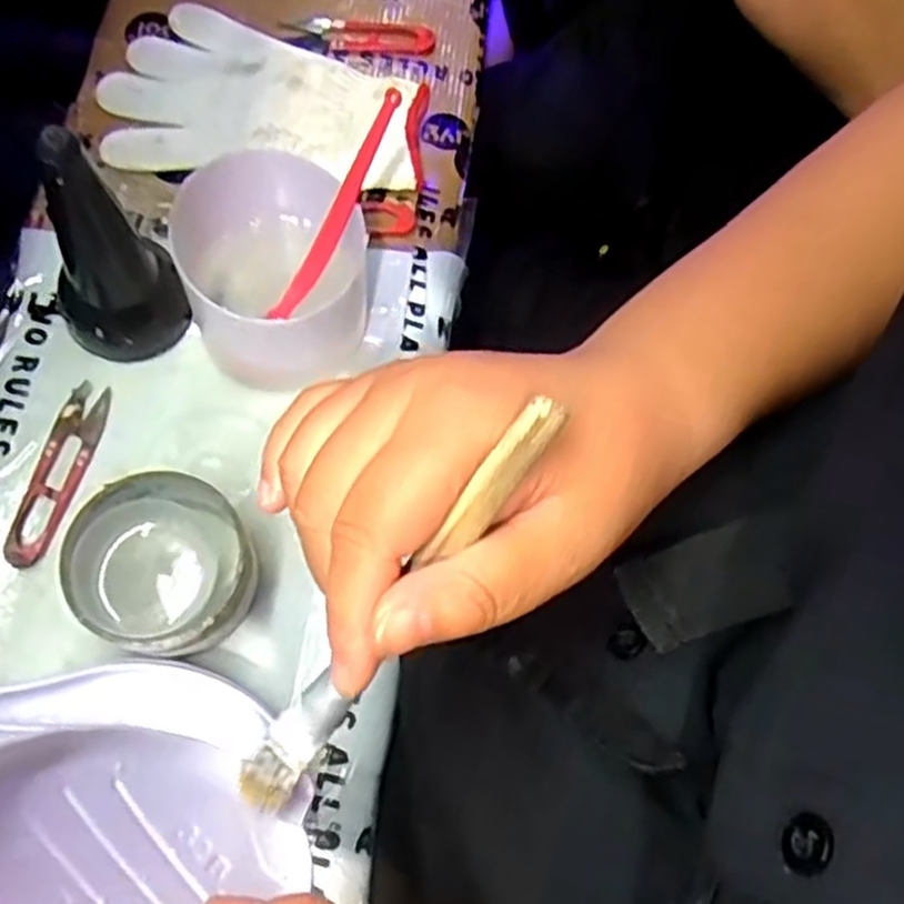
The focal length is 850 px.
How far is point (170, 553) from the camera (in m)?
0.385
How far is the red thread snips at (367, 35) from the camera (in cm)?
56.4
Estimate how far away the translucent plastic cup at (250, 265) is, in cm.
44.3
